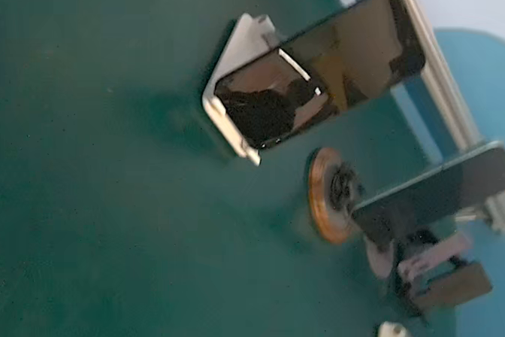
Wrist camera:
Q1. Would the phone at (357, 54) get closer to the centre if the camera's view shifted right?
A1. yes

Q2. Which way should the camera pan to bring the phone to the middle of the frame: right or left?
A2. right

